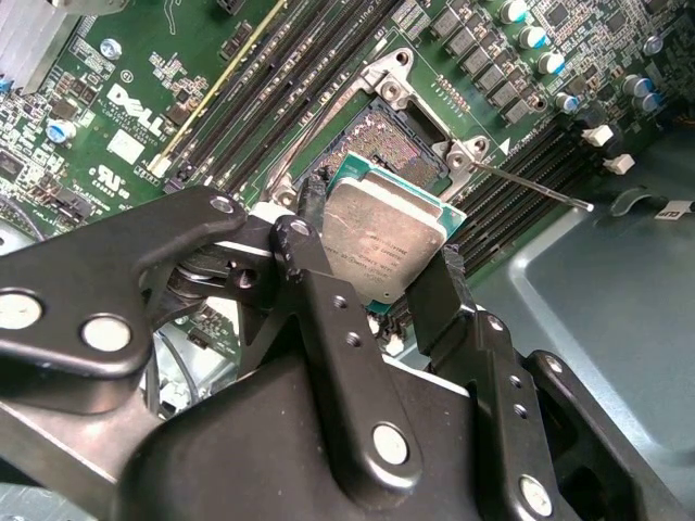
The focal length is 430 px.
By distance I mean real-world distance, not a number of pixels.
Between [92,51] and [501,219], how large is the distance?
8.13 inches

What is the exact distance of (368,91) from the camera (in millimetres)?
192

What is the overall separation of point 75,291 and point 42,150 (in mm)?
175

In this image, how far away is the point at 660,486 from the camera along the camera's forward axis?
0.089 metres

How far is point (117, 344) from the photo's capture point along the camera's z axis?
0.061m

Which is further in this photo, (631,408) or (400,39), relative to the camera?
(400,39)

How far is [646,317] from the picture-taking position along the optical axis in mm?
167

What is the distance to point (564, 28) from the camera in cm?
18.5

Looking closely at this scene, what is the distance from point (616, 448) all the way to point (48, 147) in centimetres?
24.2

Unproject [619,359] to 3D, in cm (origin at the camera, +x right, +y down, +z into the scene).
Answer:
(10.6, 3.9, 16.4)

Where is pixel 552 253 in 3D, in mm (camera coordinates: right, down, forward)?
(109, -3, 227)

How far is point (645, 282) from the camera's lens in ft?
0.579

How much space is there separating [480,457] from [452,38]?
0.166m

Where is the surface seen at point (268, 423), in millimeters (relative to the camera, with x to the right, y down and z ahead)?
(-12, 25, 65)

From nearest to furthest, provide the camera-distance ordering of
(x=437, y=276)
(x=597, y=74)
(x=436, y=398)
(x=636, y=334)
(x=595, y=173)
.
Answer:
1. (x=436, y=398)
2. (x=437, y=276)
3. (x=636, y=334)
4. (x=597, y=74)
5. (x=595, y=173)

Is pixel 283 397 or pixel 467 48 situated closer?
pixel 283 397

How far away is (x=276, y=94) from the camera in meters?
0.190

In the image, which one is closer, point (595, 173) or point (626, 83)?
point (626, 83)

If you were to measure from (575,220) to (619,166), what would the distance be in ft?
0.123

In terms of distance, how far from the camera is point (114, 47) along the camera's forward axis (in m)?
0.178

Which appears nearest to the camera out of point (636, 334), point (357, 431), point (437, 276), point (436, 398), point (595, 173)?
point (357, 431)

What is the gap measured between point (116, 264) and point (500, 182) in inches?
7.43

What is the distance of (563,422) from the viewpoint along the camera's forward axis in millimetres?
103
